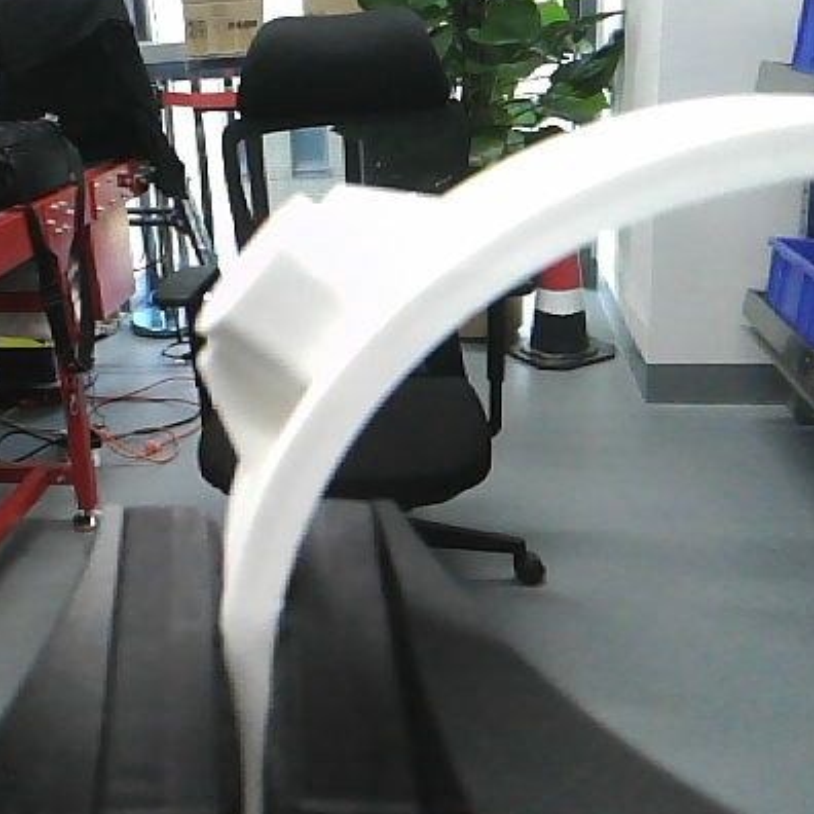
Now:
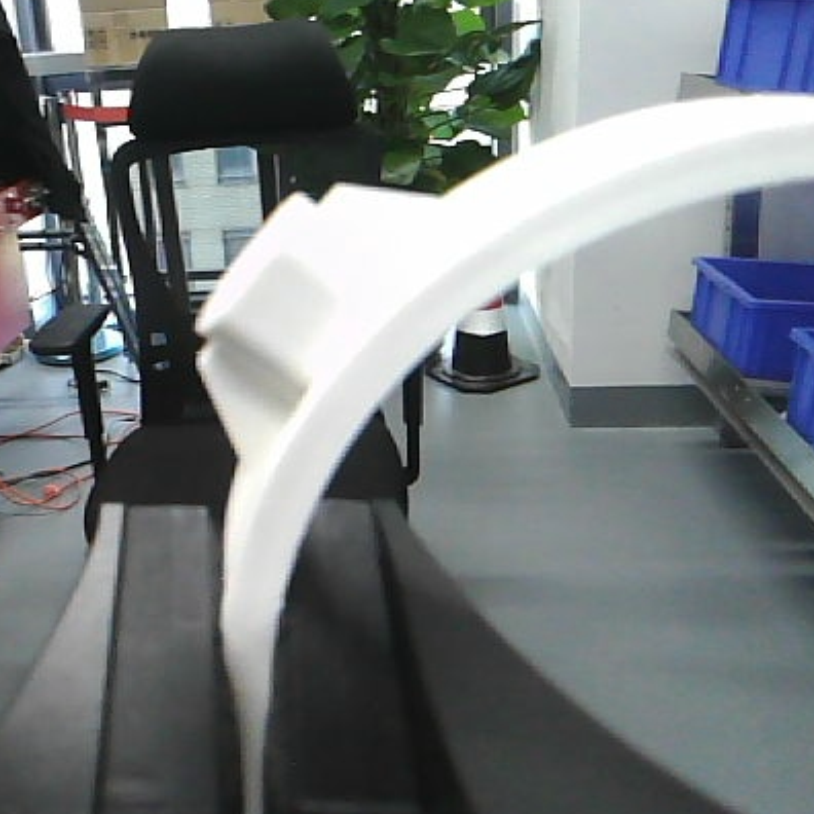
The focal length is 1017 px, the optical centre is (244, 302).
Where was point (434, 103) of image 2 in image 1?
[518, 91]
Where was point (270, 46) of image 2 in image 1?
[363, 34]
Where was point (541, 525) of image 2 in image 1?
[614, 487]
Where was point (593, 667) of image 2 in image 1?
[660, 610]
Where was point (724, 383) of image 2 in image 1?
[795, 356]
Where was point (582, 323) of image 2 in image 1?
[659, 301]
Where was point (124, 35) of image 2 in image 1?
[222, 26]
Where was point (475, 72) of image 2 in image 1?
[559, 62]
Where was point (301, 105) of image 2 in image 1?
[397, 88]
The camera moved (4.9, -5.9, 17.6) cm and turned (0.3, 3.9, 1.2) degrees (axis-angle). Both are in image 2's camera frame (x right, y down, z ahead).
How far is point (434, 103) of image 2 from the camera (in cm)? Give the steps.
Match in image 1: (518, 91)
Lens distortion: small
With the camera's turn undone = (518, 91) rotated by (-0.3, -3.9, -1.2) degrees = (440, 95)
Disparity in y = 95 - 103 = -8 px, too small to triangulate
Estimated depth ~ 284.7 cm
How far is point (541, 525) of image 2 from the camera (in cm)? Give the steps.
Match in image 1: (614, 487)
Lens distortion: small
With the camera's turn undone = (614, 487) rotated by (-0.3, -3.9, -1.2) degrees = (541, 481)
Disparity in y = 481 - 525 = -44 px
Pixels from centre = 481 - 302 = 179 px
Depth = (focal length * move down - pixels from centre * move ahead) / disparity = (1017 * (-5.9) - 179 * 17.6) / (-44) = (-6000.3 - 3150.4) / (-44) = -9150.7 / (-44) = 208.0 cm
